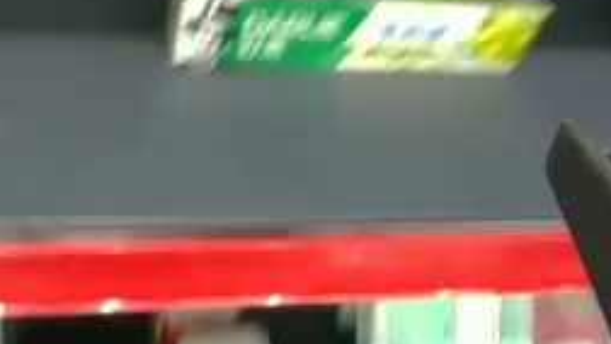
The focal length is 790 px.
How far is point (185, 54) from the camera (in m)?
0.447
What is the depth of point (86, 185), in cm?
39.4
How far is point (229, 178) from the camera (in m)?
0.410
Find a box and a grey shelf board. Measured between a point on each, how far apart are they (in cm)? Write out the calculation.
Box: pixel (270, 13), depth ≈ 43.3 cm
Grey shelf board: pixel (98, 141), depth ≈ 41.4 cm
Offset across the image ≈ 11.6 cm
Depth offset = 43.3 − 41.4 = 1.9 cm
Straight-line distance = √(offset across the image² + depth offset²) = √(11.6² + 1.9²) = 11.8 cm
